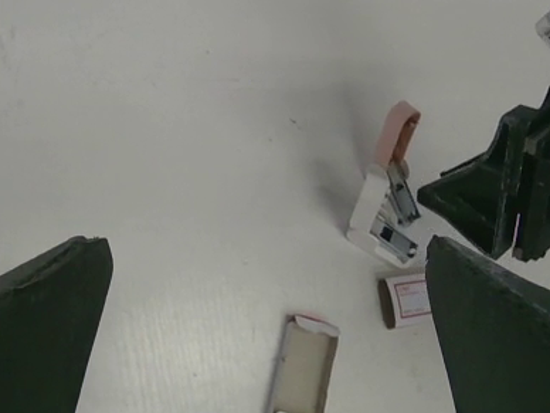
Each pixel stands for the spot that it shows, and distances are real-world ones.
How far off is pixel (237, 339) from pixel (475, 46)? approximately 38.6 cm
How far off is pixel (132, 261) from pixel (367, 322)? approximately 18.8 cm
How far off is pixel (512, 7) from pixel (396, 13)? approximately 17.0 cm
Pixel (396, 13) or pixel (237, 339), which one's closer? pixel (237, 339)
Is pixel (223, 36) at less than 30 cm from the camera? no
